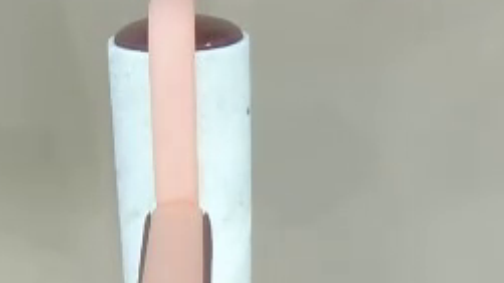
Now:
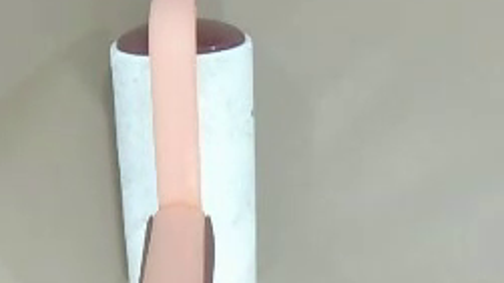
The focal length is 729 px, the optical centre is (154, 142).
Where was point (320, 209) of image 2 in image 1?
[307, 237]
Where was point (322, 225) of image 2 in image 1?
[309, 251]
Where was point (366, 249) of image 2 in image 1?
[351, 277]
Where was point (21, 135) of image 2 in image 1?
[46, 154]
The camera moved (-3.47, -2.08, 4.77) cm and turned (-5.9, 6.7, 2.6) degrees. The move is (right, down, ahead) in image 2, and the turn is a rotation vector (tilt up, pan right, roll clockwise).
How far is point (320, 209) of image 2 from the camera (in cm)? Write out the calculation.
Match in image 1: (307, 237)
Lens distortion: small
Without the rotation = (307, 237) rotated by (5.9, -6.7, -2.6) degrees = (221, 155)
Parallax in x = 221 - 320 = -99 px
Pixels from centre = 221 - 154 = 67 px
Depth = (focal length × move right - pixels from centre × move ahead) / parallax = (729 × (-3.47) - 67 × 4.77) / (-99) = (-2529.63 - 319.59) / (-99) = -2849.22 / (-99) = 28.8 cm
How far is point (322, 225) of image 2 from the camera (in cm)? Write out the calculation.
Match in image 1: (309, 251)
Lens distortion: small
Without the rotation = (309, 251) rotated by (5.9, -6.7, -2.6) degrees = (224, 169)
Parallax in x = 224 - 322 = -98 px
Pixels from centre = 224 - 154 = 70 px
Depth = (focal length × move right - pixels from centre × move ahead) / parallax = (729 × (-3.47) - 70 × 4.77) / (-98) = (-2529.63 - 333.9) / (-98) = -2863.53 / (-98) = 29.2 cm
